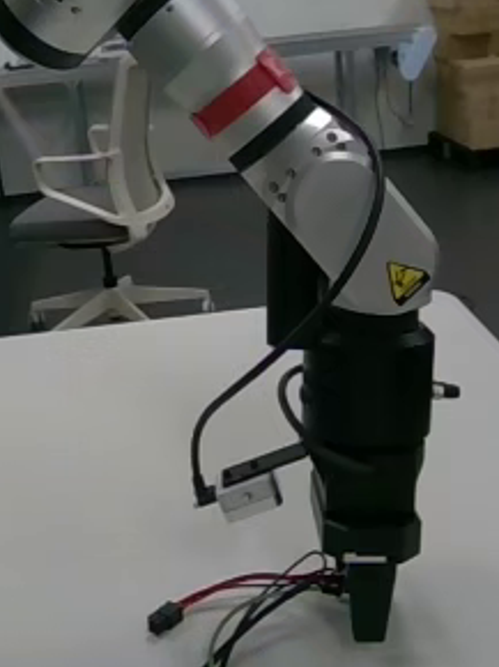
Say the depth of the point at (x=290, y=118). 55.4 cm
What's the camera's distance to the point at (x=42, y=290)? 355.8 cm
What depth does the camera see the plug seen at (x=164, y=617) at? 65.0 cm
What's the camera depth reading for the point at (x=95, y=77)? 470.8 cm
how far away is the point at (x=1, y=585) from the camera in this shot 70.8 cm
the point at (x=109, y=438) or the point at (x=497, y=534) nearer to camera the point at (x=497, y=534)
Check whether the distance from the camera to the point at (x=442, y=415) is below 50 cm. no
